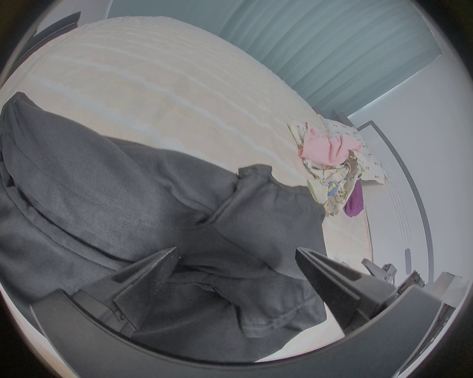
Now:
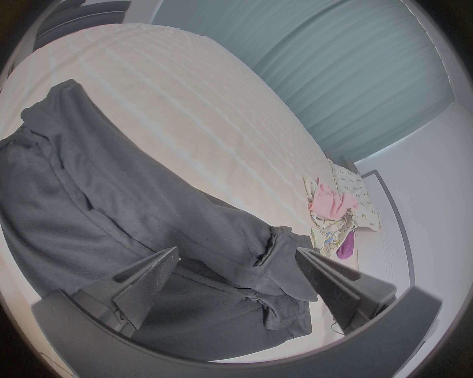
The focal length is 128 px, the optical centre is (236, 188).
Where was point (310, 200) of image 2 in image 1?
[300, 146]
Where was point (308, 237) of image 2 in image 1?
[306, 188]
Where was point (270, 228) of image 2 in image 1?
[233, 176]
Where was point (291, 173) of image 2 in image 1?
[268, 117]
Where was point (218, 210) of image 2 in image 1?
[132, 154]
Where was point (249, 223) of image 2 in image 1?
[190, 168]
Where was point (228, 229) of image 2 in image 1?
[148, 180]
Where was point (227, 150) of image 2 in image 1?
[161, 91]
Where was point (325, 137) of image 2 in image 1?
[312, 93]
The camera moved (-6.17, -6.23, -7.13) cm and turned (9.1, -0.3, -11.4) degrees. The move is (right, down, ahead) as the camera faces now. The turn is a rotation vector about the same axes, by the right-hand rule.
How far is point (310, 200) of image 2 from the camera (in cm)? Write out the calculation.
Same point in image 1: (300, 146)
Lens distortion: too large to triangulate
Depth ≈ 37.9 cm
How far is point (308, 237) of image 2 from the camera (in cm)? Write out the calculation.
Same point in image 1: (306, 188)
Lens distortion: too large to triangulate
Depth ≈ 27.8 cm
